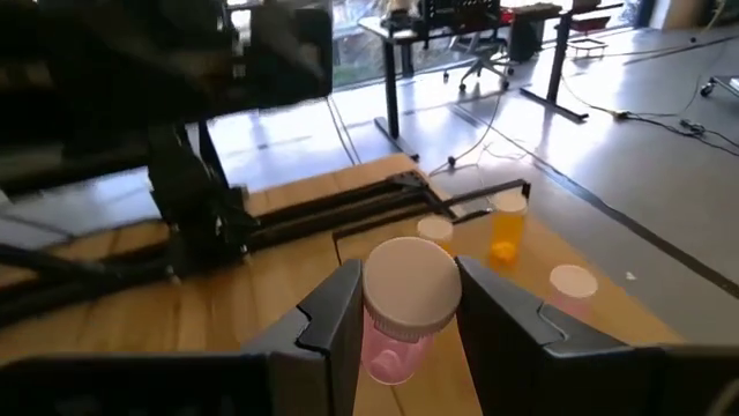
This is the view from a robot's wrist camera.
Give me the depth of the translucent pink bottle at (397,318).
(1) 9 cm (2) 16 cm
1
what depth is the point at (647,290) at
(1) 282 cm (2) 522 cm (3) 82 cm (4) 152 cm
4
Roughly how much farther back than the point at (296,324) is the point at (472,79)?
(1) 84 cm (2) 175 cm (3) 756 cm (4) 364 cm
4
